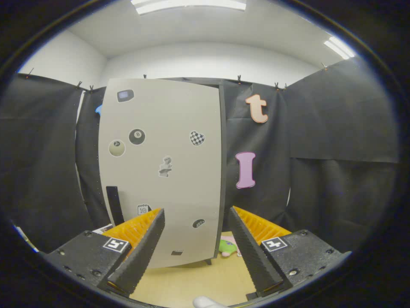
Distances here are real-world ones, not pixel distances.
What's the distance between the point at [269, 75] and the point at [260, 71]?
Around 11.0 cm.
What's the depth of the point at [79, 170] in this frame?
77.8 cm.
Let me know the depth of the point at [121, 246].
Depth: 5.6 cm.
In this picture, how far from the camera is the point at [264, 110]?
About 100.0 cm from the camera.
